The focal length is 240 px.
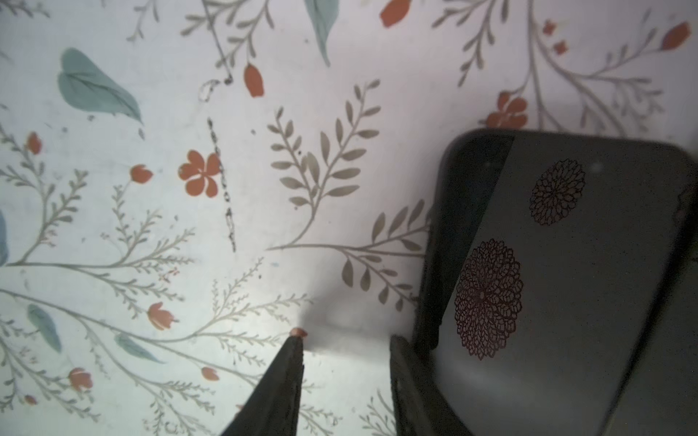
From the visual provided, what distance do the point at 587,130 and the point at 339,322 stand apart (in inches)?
4.20

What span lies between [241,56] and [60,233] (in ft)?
0.327

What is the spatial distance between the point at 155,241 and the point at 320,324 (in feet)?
0.236

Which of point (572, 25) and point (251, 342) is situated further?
point (251, 342)

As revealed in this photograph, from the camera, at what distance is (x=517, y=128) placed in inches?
3.17

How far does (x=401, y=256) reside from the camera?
9.1 cm

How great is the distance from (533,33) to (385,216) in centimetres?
7.0

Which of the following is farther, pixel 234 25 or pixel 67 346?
pixel 67 346

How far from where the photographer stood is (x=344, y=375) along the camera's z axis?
0.334 feet

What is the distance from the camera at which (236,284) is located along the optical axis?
97mm

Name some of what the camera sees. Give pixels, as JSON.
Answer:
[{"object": "flat phone", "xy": [566, 264]}]

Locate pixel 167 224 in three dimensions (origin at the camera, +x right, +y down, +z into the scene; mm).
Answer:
(-69, 5, 94)

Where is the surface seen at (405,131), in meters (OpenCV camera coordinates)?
(0.020, -0.025, 0.083)

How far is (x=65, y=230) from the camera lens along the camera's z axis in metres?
0.097

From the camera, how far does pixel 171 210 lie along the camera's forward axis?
9.3 centimetres

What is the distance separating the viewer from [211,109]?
0.085m

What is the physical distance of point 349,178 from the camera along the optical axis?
0.087 meters
